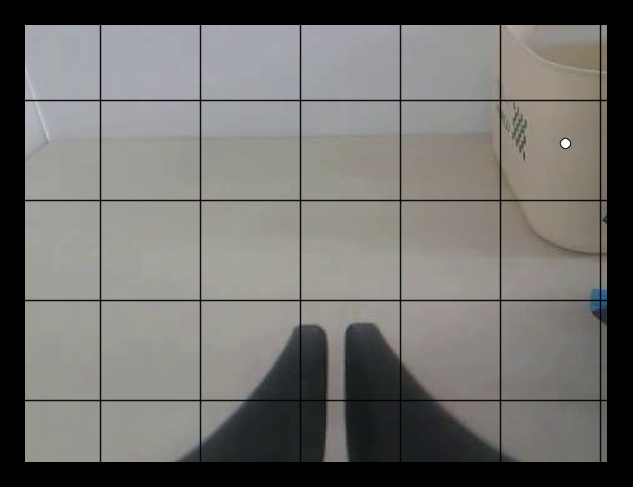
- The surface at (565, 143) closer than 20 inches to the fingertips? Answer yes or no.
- yes
